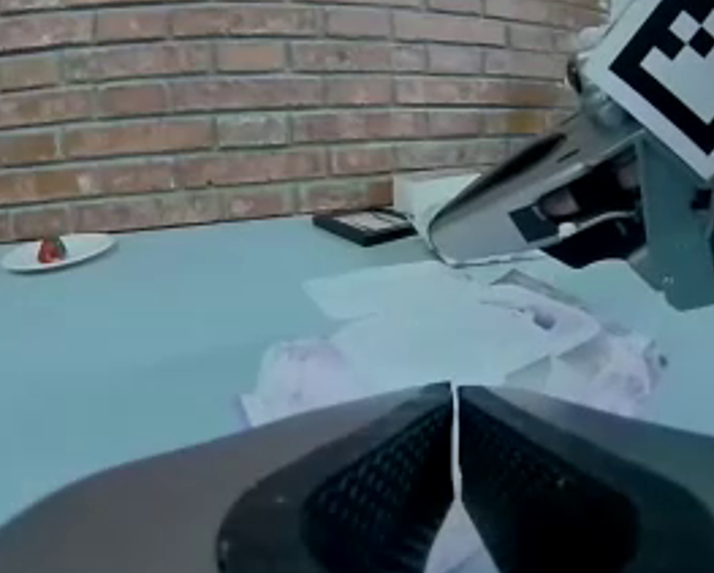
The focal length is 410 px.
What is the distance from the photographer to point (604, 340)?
0.513 ft

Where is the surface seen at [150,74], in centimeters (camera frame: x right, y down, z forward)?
(-33.3, -30.5, 56.5)

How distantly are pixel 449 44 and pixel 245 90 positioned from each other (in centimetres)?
36.8

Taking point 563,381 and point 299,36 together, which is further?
point 299,36

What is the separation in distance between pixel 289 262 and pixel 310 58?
0.355 meters

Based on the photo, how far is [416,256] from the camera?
1.528ft

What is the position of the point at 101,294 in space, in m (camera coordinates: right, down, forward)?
(-0.265, 0.018, 0.417)

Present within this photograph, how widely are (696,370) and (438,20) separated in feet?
2.217

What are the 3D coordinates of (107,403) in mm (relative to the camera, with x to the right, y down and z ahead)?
(-160, 79, 259)

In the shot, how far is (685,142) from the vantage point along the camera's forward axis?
107 mm

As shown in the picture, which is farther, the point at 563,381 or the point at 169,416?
the point at 169,416

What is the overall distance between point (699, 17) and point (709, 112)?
0.113 feet

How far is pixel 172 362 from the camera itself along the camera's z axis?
0.303 metres

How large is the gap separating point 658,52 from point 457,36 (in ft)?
2.153

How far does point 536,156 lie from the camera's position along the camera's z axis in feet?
0.656

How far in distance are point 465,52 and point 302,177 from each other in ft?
1.238

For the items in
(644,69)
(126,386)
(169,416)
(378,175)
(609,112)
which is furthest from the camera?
(378,175)

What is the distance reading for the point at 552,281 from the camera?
14.34 inches

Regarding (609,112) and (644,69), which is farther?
(609,112)

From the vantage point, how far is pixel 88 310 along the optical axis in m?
0.383

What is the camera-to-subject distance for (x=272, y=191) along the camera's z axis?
2.212 ft

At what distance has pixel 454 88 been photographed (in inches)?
26.33

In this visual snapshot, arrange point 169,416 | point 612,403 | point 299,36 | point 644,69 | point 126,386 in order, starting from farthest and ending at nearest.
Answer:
1. point 299,36
2. point 126,386
3. point 169,416
4. point 612,403
5. point 644,69
